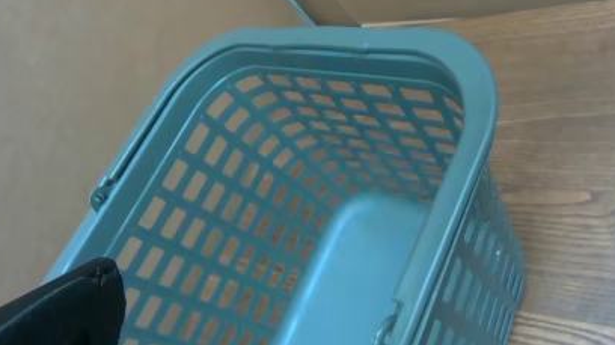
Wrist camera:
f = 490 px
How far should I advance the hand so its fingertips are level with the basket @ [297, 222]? 13.8 inches
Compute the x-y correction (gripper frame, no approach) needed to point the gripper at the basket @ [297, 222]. left by 3.1 inches; down by 10.5 inches
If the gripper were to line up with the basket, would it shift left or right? left
